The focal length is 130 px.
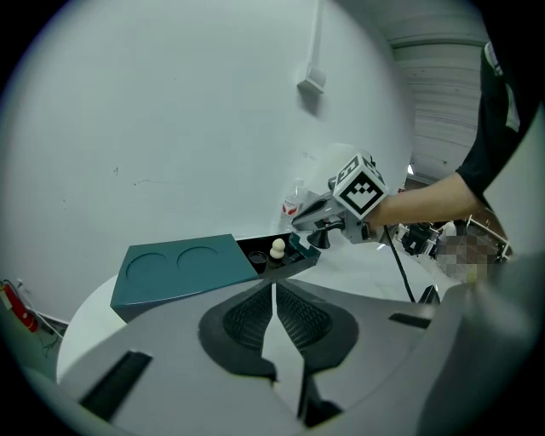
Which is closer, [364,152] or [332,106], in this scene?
[364,152]

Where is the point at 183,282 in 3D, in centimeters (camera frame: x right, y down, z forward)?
(-13.5, 9.9, 16.4)

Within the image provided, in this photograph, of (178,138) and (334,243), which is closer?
(178,138)

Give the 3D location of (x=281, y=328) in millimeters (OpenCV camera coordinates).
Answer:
(18, 192, 184)

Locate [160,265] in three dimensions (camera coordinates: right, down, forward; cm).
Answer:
(-19.5, 8.3, 17.8)

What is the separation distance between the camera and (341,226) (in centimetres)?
22.8

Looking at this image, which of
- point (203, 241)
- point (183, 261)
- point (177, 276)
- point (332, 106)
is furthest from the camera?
point (332, 106)

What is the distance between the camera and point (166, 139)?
226 mm

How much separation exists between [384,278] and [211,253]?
0.529m

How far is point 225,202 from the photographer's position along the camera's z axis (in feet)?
1.185

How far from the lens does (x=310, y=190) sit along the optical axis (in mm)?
392

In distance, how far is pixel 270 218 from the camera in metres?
0.458

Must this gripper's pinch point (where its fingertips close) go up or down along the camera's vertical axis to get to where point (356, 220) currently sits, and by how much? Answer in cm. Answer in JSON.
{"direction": "up", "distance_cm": 4.9}

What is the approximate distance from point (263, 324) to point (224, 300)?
0.153 ft

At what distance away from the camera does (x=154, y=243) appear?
216mm

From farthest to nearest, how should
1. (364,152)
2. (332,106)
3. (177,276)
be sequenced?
(332,106)
(364,152)
(177,276)

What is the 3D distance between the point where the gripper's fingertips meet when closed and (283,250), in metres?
0.235

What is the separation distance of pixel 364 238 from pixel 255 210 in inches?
12.47

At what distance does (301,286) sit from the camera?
0.091m

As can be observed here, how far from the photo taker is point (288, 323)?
87 mm

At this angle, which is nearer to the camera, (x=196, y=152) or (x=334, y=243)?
(x=196, y=152)

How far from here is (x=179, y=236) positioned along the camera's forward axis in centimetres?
33.3

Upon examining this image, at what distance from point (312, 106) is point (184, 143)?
41.2 cm

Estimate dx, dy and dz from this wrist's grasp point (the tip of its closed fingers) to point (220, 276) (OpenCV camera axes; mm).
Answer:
(-93, 43, 85)

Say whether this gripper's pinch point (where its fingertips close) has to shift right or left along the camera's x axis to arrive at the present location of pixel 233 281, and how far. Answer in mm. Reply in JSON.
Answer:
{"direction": "left", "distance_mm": 68}

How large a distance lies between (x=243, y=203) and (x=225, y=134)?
0.667 ft
